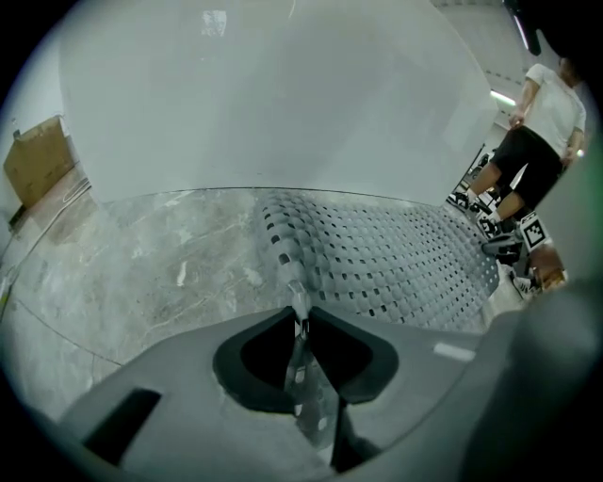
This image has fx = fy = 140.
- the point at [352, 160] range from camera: 31.2 centimetres
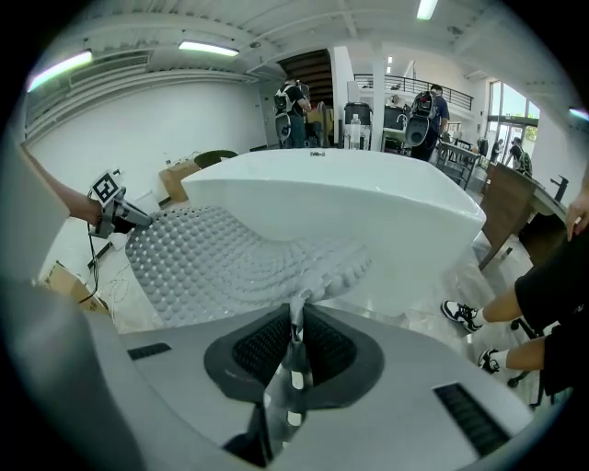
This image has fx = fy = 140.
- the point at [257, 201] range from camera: 45.0 centimetres
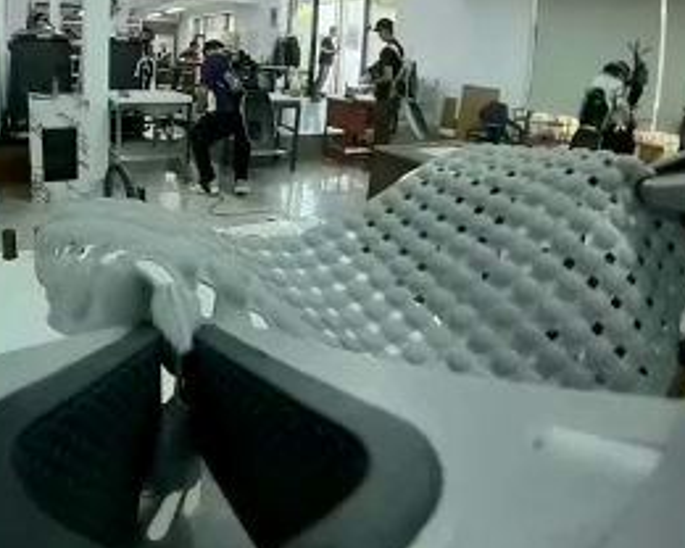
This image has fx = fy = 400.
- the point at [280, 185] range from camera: 375.0 centimetres
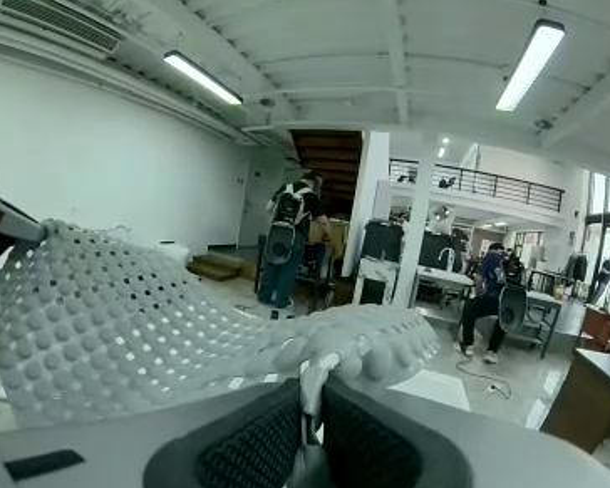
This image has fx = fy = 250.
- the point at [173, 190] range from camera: 385.1 centimetres
